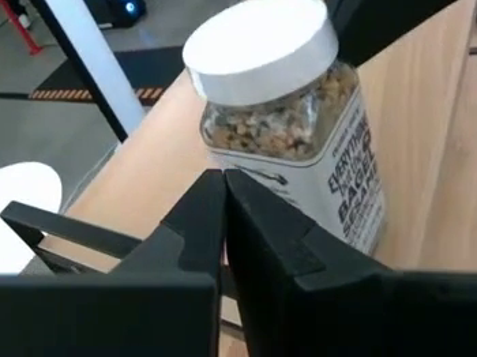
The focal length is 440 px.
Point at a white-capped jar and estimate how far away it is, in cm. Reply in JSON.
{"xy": [284, 123], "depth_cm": 12.8}
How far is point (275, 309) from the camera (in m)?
0.07
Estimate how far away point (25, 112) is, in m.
3.01
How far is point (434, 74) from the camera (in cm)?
24.3
